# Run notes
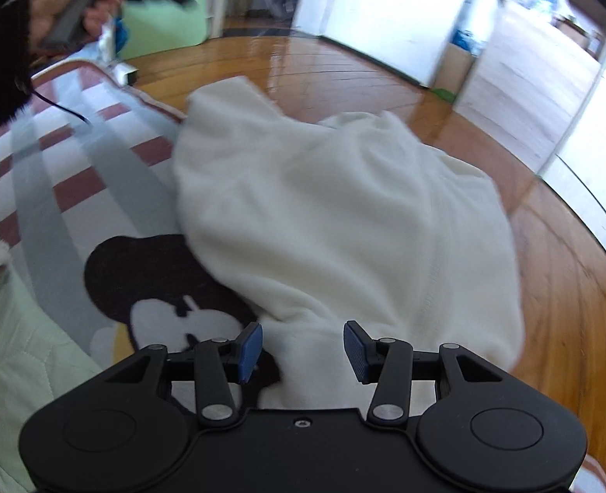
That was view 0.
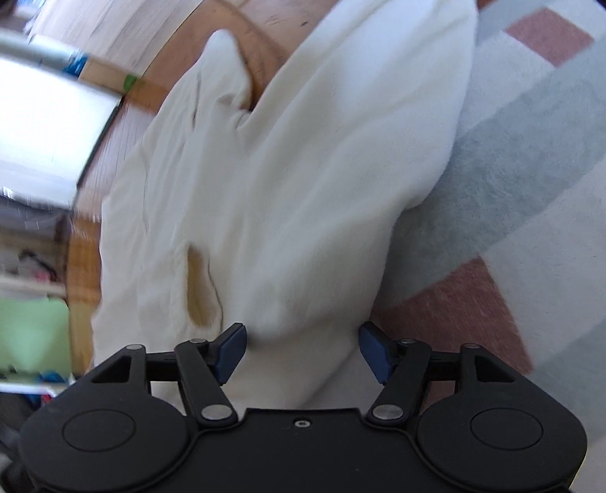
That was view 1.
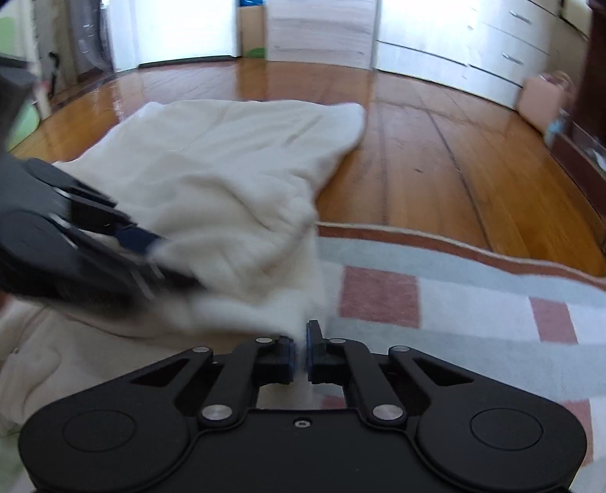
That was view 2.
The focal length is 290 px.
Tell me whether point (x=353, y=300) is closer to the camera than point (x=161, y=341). no
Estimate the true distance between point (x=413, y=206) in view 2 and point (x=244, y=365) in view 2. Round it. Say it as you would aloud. twelve inches
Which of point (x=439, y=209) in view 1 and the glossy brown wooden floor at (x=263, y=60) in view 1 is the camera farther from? the glossy brown wooden floor at (x=263, y=60) in view 1
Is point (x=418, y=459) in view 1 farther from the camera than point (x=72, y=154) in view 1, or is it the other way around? point (x=72, y=154) in view 1
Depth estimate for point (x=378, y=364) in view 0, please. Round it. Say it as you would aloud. three inches
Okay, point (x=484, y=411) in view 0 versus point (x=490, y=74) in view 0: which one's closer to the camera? point (x=484, y=411) in view 0
